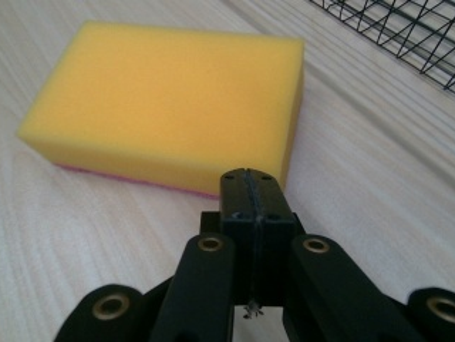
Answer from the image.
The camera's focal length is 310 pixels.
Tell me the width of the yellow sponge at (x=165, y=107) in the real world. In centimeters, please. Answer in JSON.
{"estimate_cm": 7.0}

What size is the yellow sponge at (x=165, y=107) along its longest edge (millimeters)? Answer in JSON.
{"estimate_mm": 108}

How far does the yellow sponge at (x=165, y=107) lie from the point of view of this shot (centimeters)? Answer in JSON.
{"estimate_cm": 12.3}

